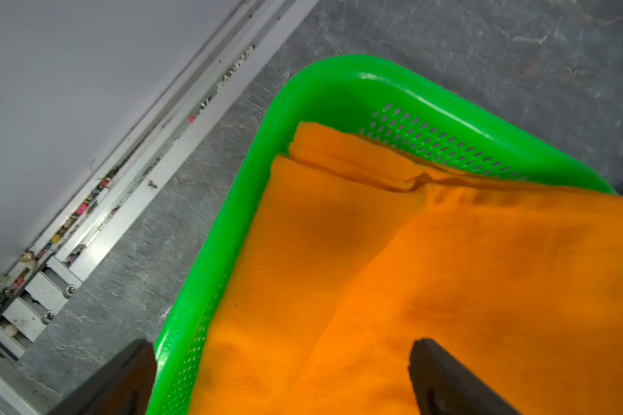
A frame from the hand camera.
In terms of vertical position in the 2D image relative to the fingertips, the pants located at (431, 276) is further up.
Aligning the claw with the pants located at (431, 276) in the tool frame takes 0.113 m right and 0.046 m down.
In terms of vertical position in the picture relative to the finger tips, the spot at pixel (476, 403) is further down.
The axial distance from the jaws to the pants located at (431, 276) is 0.089 m.
